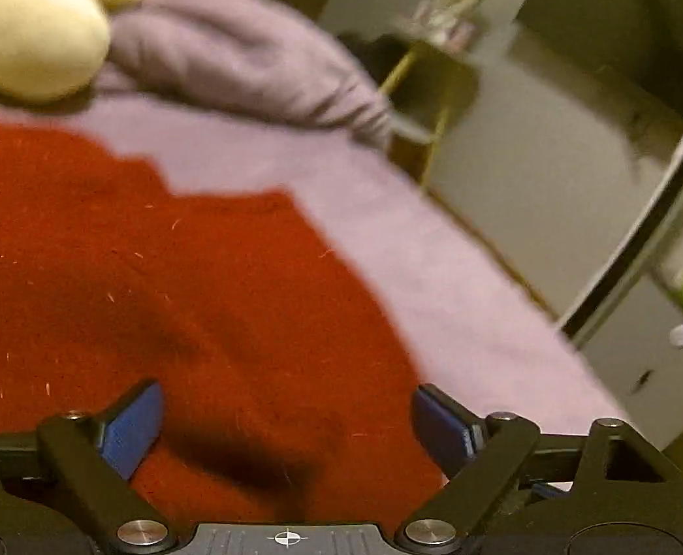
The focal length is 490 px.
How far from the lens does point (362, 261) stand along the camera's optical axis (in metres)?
0.432

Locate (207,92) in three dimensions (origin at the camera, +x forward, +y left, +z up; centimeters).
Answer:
(54.0, 15.5, 22.2)

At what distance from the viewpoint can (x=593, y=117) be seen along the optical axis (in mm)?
1663

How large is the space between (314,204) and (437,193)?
1.871 meters

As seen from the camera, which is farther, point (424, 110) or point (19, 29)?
point (424, 110)

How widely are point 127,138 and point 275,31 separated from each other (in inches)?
10.89

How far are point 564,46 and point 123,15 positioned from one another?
1741 mm

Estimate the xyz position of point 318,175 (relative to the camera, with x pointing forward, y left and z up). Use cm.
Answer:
(54.6, 2.5, 11.5)

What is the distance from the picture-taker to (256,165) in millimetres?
492

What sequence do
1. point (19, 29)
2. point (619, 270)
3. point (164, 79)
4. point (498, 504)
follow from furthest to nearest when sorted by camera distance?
point (619, 270), point (164, 79), point (19, 29), point (498, 504)

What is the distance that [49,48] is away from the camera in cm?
35.6

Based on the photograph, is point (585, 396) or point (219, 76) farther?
point (219, 76)

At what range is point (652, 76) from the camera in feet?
4.498

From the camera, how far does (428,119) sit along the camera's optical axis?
2.199 meters

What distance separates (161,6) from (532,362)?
59.2 cm

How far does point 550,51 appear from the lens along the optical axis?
5.790 ft

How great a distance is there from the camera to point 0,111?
357mm

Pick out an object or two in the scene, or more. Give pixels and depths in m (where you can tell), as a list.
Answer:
- red knitted garment (74, 285)
- purple bed (413, 234): 0.532 m
